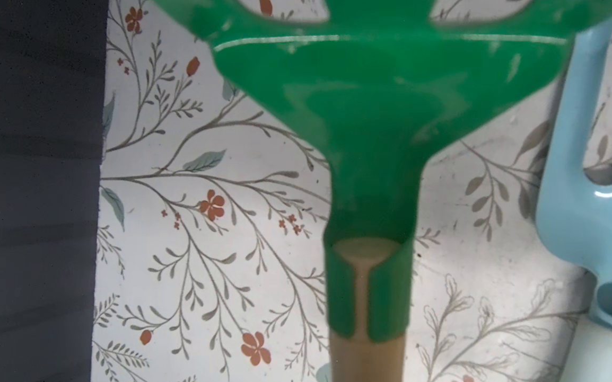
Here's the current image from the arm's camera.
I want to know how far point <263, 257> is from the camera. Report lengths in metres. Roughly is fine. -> 0.19
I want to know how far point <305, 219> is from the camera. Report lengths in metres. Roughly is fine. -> 0.18
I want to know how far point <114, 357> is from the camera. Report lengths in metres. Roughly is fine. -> 0.24
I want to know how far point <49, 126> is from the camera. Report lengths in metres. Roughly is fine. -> 0.27
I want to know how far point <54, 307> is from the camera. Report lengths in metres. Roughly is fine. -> 0.29
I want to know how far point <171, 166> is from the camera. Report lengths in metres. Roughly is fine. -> 0.21
